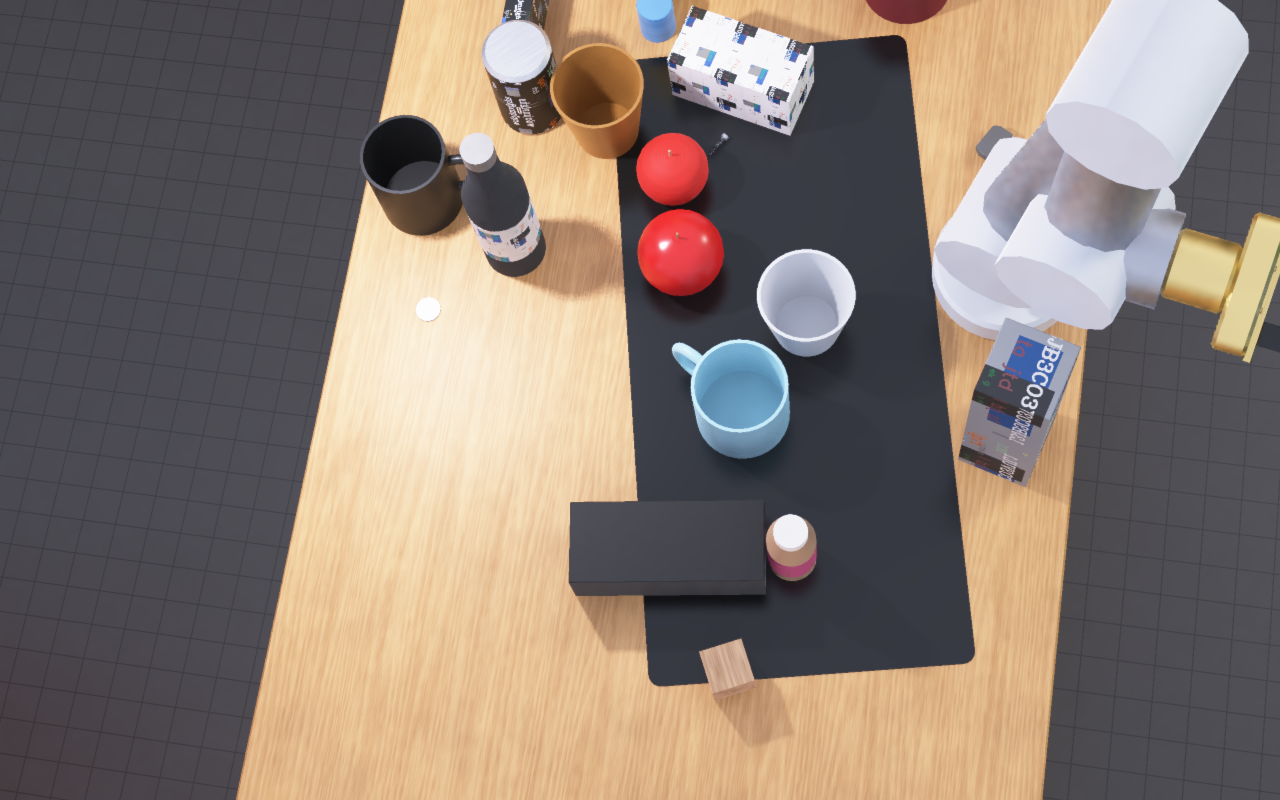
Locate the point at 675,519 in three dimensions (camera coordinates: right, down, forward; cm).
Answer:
(3.2, 10.7, 179.9)

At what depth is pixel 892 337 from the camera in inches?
74.60

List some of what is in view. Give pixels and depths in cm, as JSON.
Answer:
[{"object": "bottle", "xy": [791, 547], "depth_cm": 174.0}, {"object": "cylinder", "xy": [656, 19], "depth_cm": 196.5}]

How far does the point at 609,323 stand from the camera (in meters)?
1.925

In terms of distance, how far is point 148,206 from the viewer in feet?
9.034

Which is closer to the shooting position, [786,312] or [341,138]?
[786,312]

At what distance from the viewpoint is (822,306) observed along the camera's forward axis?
1.906 metres

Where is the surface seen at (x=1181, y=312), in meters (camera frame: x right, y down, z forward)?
(0.697, -0.113, 2.579)

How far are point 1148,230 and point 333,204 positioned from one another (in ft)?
4.664

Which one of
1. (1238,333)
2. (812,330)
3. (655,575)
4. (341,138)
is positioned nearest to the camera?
(1238,333)

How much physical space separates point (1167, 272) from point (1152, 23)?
9.79 inches

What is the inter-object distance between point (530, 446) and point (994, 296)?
1.488 ft

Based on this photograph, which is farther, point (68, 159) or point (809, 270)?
point (68, 159)

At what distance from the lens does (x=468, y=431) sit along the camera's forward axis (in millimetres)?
1904

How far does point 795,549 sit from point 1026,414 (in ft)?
0.780

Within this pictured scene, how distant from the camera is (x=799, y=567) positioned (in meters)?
1.784

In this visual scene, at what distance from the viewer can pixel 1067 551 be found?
2.497 metres

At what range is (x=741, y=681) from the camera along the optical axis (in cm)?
176.9
